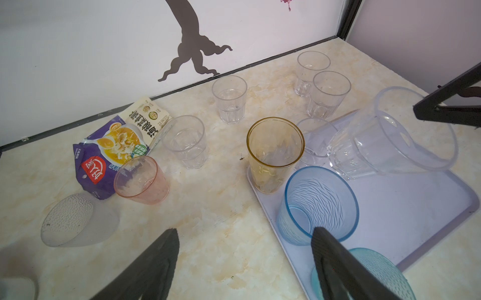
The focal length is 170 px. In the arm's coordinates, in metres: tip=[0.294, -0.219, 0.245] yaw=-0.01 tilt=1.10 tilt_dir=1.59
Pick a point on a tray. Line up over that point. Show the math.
Tray: at (413, 207)
Where the gripper would land: (248, 262)
Error right in the image ~ 0.313 m
Error up in the image ~ 0.076 m
Image right, in the arm's axes = (cos(yaw), sin(yaw)) = (cos(-0.01), sin(-0.01)) = (1.000, -0.010)
Image up, in the arm's axes = (-sin(yaw), cos(yaw)) = (0.010, 1.000)
Move = error right * image right + error up * image up = 0.313 * (1.000, -0.010) + 0.076 * (0.010, 1.000) = (0.314, 0.073) m
New position = tip + move = (0.294, -0.219) + (0.314, 0.073) = (0.608, -0.146) m
Distance to move = sqrt(0.314**2 + 0.073**2) = 0.322 m
Lined up already (within 0.02 m)? 0.322 >= 0.02, so no
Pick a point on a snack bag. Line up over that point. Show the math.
Snack bag: at (126, 139)
Where the gripper would land: (248, 262)
Error right in the image ~ -0.292 m
Error up in the image ~ 0.237 m
Image right, in the arm's axes = (cos(yaw), sin(yaw)) = (cos(-0.01), sin(-0.01)) = (1.000, -0.010)
Image up, in the arm's axes = (-sin(yaw), cos(yaw)) = (0.010, 1.000)
Move = error right * image right + error up * image up = -0.292 * (1.000, -0.010) + 0.237 * (0.010, 1.000) = (-0.290, 0.240) m
New position = tip + move = (0.294, -0.219) + (-0.290, 0.240) = (0.004, 0.021) m
Distance to move = sqrt((-0.290)**2 + 0.240**2) = 0.376 m
Lined up already (within 0.02 m)? 0.376 >= 0.02, so no
